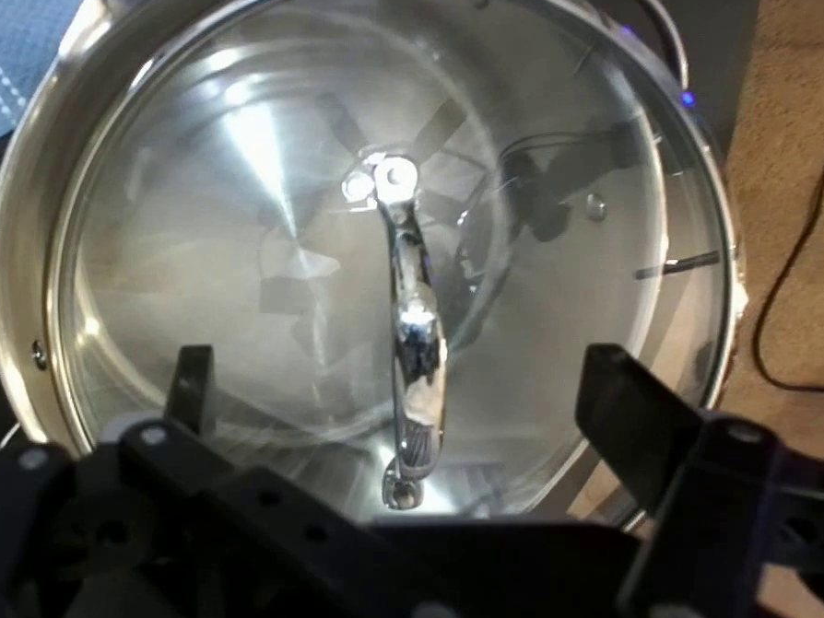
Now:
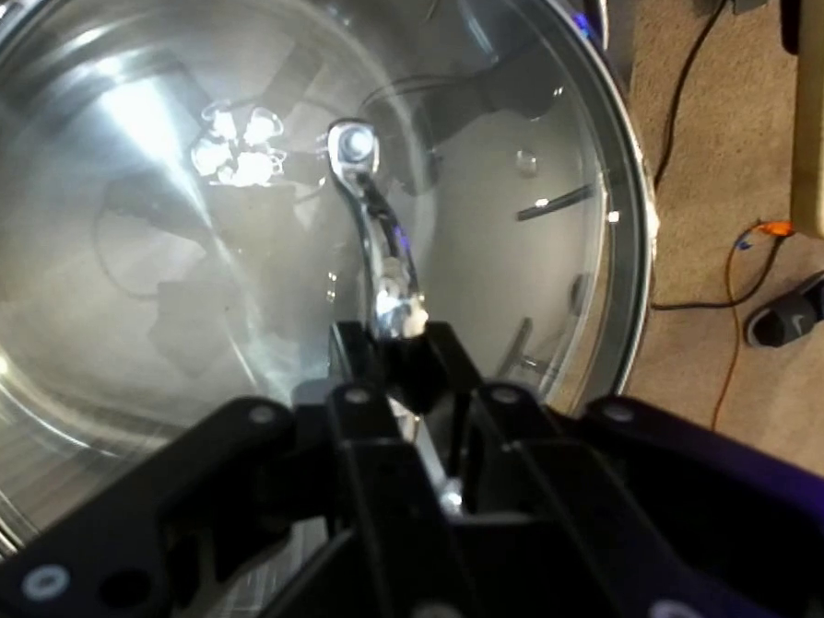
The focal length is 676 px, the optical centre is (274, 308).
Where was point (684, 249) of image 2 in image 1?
[821, 327]
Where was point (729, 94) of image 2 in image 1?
out of view
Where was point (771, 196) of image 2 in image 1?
out of view
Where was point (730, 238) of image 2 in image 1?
out of view
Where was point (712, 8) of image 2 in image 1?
out of view
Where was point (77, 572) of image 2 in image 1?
on the gripper
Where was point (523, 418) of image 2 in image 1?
on the gripper
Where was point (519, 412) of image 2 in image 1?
on the gripper
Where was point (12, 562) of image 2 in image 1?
on the gripper
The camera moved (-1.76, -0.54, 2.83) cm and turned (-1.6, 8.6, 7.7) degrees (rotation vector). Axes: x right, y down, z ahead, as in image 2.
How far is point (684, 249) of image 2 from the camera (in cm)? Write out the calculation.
Match in image 1: (821, 327)
Lens distortion: small
Corrected for the turn = (821, 327) rotated by (1.6, -8.6, -7.7) degrees = (668, 247)
Shift in x = 668 - 684 = -16 px
Pixels from centre = 668 - 274 = 394 px
Depth = (focal length · move right - pixels from centre · move ahead) / shift = (676 · (-1.76) - 394 · 2.83) / (-16) = (-1189.76 - 1115.02) / (-16) = -2304.78 / (-16) = 144.0 cm
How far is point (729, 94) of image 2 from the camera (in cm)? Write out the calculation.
Match in image 1: out of view, so can't triangulate
Depth by eye ≈ 135.8 cm
